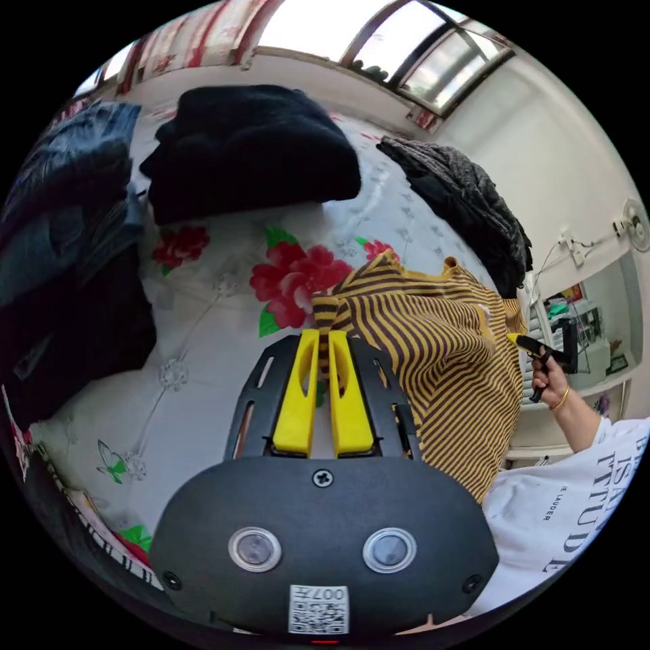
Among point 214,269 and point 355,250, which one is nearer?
point 214,269

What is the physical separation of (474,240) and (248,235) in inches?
31.90

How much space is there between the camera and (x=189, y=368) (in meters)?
0.174

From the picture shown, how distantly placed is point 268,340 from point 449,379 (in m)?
0.317

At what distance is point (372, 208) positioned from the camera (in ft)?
1.327

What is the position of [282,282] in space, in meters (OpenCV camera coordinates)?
(-0.064, -0.066, 0.250)

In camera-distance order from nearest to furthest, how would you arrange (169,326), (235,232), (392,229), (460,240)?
(169,326), (235,232), (392,229), (460,240)

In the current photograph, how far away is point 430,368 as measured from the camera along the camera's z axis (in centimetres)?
27.3

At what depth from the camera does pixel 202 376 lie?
0.177m

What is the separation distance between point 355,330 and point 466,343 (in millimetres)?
225

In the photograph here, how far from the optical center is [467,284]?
1.450ft

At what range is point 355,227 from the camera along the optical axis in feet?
1.150

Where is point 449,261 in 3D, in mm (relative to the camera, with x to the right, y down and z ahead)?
(327, -188, 437)

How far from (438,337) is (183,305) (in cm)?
36.1

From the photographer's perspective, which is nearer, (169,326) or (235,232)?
(169,326)

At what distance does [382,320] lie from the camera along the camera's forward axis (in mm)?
267

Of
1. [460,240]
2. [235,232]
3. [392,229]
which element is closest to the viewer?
[235,232]

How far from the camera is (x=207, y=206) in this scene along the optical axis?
0.715 ft

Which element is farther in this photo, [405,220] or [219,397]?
[405,220]

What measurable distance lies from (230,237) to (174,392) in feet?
0.735

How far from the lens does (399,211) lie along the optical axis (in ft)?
1.491

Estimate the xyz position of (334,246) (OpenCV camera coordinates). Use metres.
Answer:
(0.009, -0.144, 0.308)

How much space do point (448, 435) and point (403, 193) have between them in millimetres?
699
